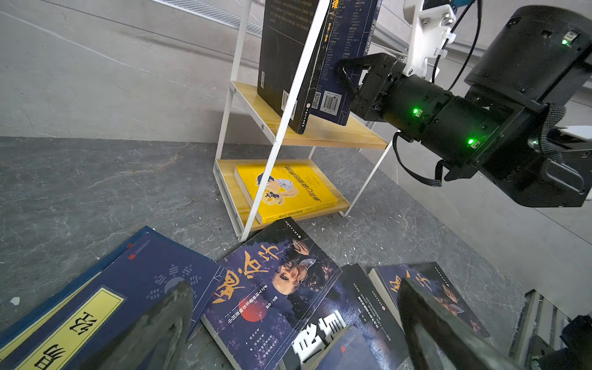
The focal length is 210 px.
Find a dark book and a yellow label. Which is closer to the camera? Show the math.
Dark book: pixel (282, 275), depth ≈ 33.0 cm
Yellow label: pixel (52, 355), depth ≈ 19.9 cm
Comparison: 19.9 < 33.0
Closer to the camera: yellow label
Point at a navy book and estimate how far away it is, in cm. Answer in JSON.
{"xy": [157, 262], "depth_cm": 28.2}
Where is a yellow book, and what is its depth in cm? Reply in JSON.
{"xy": [297, 193], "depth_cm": 46.7}
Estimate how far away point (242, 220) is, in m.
0.375
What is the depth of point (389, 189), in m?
0.777
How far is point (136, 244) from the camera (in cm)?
29.2
